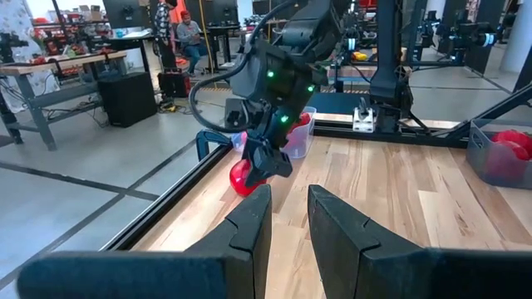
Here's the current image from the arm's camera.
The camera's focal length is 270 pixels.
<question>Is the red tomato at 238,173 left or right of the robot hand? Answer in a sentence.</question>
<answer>In this image, the red tomato at 238,173 sits on the gripper's left.</answer>
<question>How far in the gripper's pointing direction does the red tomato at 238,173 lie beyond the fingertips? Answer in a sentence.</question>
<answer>Counting only the direction the gripper points, the red tomato at 238,173 is ahead of the jaw tips by 34 centimetres.</answer>
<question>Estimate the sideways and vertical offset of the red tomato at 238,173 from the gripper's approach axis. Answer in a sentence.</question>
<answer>To line the gripper up with the red tomato at 238,173 in its own frame, it should move 6 centimetres left and 14 centimetres down.</answer>
